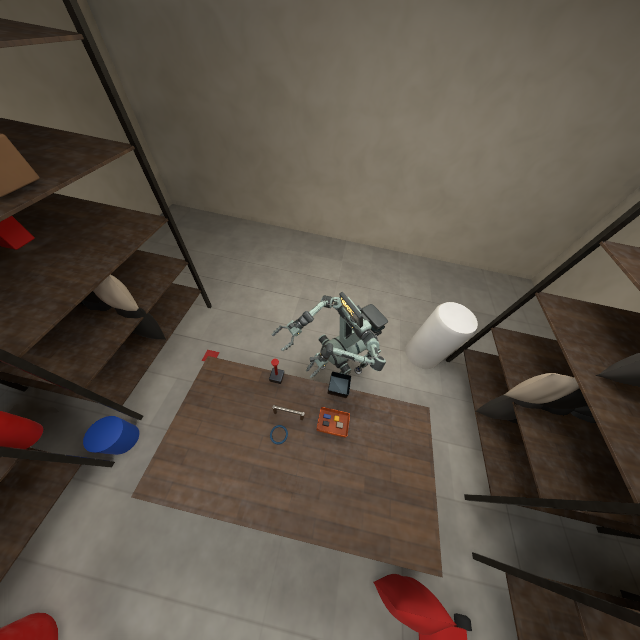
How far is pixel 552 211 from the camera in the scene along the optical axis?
129.65 inches

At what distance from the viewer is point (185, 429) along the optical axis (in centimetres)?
159.7

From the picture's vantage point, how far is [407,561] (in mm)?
1328

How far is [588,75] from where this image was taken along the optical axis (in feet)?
7.566

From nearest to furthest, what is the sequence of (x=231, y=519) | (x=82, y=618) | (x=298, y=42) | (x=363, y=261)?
(x=231, y=519)
(x=82, y=618)
(x=298, y=42)
(x=363, y=261)

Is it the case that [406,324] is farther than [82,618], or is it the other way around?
[406,324]

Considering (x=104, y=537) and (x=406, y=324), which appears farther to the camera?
(x=406, y=324)

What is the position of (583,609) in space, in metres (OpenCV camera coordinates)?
(1.405, 1.543, 1.238)

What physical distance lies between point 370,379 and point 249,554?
187.9 cm

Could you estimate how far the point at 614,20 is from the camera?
6.713ft

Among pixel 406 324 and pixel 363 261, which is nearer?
pixel 406 324

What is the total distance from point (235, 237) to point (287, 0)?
271.3 centimetres

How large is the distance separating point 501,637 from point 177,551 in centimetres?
250.3

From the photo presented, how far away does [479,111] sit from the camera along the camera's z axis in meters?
2.653

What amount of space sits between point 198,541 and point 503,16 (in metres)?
5.275

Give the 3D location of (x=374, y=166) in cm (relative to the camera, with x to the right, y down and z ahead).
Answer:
(77.1, -217.2, 328.7)

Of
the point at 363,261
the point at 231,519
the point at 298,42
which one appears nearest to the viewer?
the point at 231,519

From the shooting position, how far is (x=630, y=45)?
2128mm

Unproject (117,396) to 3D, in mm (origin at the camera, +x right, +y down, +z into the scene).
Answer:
(-1803, 681, 2069)

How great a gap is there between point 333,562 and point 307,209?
4.398 meters

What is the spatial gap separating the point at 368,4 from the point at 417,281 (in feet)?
10.228

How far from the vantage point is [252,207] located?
4.164 m

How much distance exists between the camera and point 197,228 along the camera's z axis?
4084 millimetres
